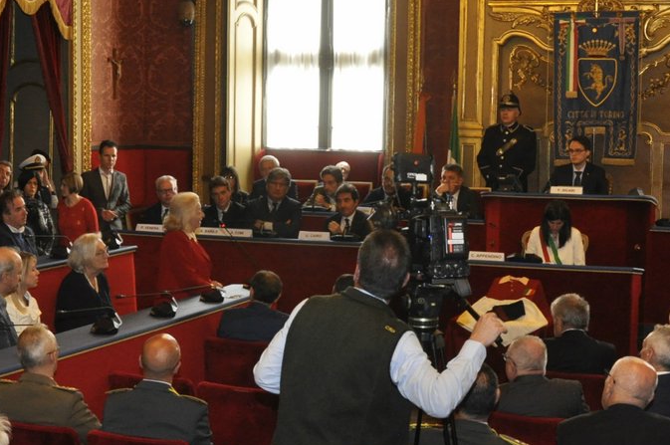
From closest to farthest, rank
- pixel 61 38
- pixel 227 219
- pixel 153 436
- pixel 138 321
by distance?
pixel 153 436 < pixel 138 321 < pixel 227 219 < pixel 61 38

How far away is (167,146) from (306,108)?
180 cm

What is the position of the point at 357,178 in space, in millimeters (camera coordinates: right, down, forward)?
(272, -530, 14351)

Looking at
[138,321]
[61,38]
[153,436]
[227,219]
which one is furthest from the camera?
[61,38]

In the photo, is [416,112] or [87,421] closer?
[87,421]

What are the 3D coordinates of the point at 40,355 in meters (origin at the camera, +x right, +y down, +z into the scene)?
(-1.23, 0.56, 4.97)

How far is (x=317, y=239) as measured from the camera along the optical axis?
32.3 ft

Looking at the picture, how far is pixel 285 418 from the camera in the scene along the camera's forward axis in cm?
414

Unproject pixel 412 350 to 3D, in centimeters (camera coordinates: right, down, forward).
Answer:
(26, 42, 396)

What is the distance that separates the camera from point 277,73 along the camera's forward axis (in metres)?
14.9

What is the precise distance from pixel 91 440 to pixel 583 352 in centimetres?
275

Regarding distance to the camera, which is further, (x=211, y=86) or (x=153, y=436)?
(x=211, y=86)

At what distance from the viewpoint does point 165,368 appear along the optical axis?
4864 millimetres

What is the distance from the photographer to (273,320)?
6.82 metres

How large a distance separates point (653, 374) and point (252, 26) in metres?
11.0

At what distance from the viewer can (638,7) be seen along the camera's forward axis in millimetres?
13060

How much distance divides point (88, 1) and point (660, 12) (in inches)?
253

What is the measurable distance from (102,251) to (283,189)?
4.09m

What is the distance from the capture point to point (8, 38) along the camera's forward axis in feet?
40.8

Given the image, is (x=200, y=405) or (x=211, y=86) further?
(x=211, y=86)

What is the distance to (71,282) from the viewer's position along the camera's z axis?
7250 millimetres

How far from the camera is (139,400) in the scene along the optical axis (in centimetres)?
477

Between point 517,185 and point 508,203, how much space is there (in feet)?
5.08
